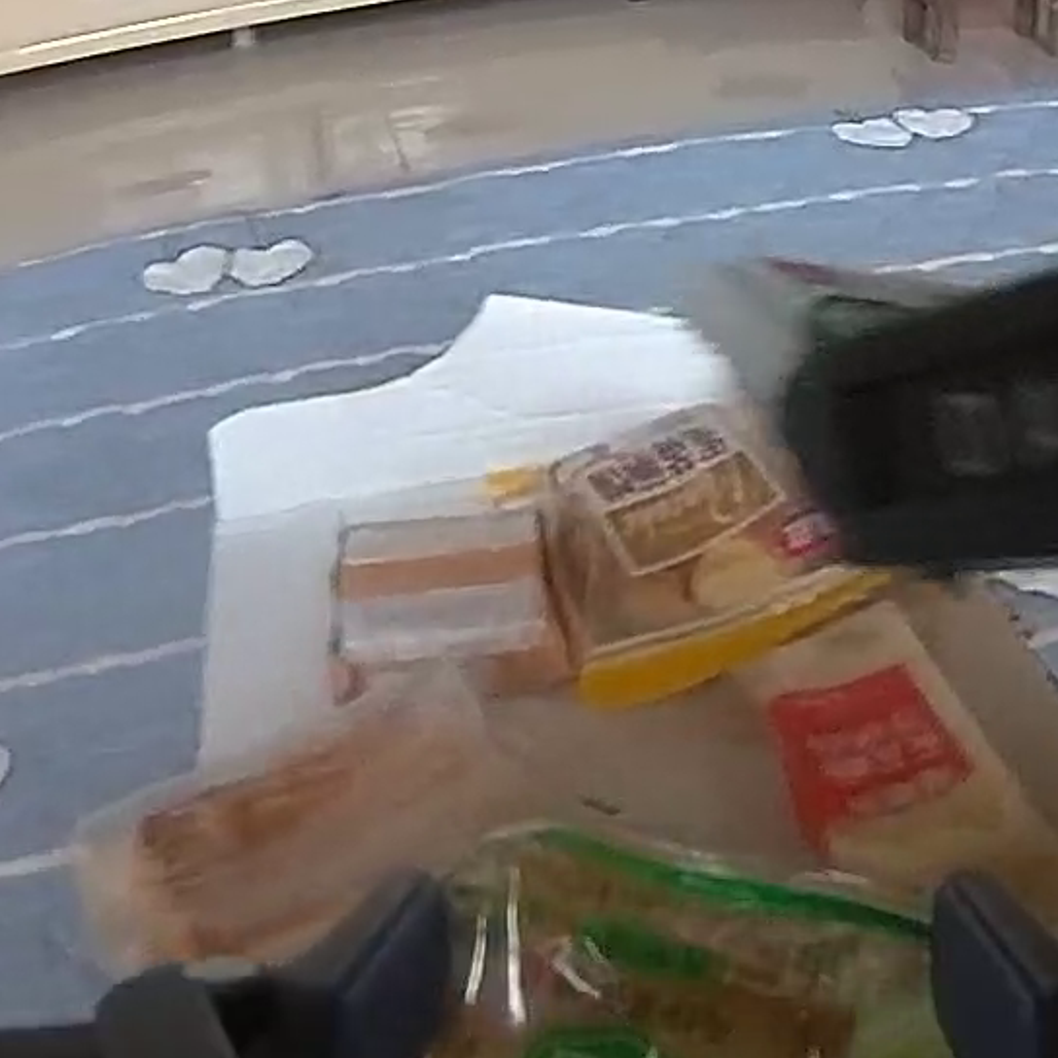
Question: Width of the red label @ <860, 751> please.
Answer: That'd be about 2.8 centimeters.

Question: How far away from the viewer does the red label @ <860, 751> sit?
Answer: Maybe 24.5 centimeters.

